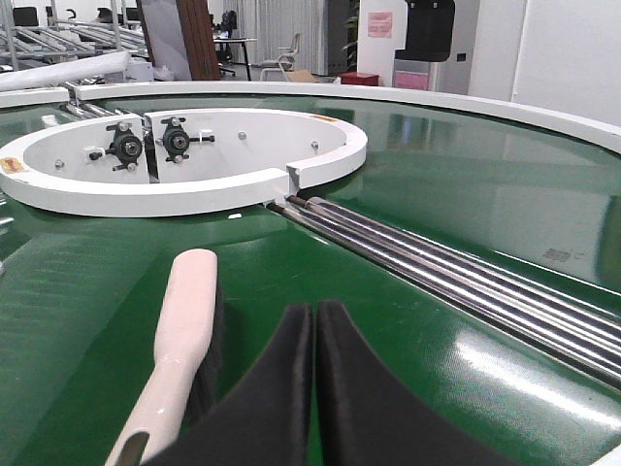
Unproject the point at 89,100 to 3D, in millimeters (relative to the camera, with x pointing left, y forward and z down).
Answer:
(670, 1470, -355)

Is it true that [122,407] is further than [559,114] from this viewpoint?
No

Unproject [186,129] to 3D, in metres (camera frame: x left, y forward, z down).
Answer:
(0.287, 1.121, -0.204)

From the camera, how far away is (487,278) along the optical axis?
19.26 inches

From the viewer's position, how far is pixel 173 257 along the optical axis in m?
0.527

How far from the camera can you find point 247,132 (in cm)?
115.0

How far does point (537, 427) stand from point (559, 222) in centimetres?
38.4

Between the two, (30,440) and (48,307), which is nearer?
(30,440)

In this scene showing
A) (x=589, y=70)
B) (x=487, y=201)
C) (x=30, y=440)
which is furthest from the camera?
(x=589, y=70)

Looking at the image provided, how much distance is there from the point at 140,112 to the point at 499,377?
1273 millimetres

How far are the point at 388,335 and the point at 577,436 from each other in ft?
0.480

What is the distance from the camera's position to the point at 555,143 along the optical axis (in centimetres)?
101.8

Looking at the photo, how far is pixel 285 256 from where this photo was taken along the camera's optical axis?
1.747ft

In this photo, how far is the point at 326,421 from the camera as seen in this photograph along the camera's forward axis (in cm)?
9.6

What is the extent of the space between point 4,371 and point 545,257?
0.526m

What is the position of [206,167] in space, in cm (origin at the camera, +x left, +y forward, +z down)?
(25.1, 116.3, -12.0)

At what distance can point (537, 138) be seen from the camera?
106.6 cm

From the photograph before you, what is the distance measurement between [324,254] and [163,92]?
4.119ft

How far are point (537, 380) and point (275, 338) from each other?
1.058 ft

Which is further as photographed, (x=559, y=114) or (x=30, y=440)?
(x=559, y=114)

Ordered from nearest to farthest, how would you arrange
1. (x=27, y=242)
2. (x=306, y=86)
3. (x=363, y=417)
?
(x=363, y=417)
(x=27, y=242)
(x=306, y=86)

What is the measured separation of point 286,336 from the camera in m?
0.097

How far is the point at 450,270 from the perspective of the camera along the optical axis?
0.505 metres
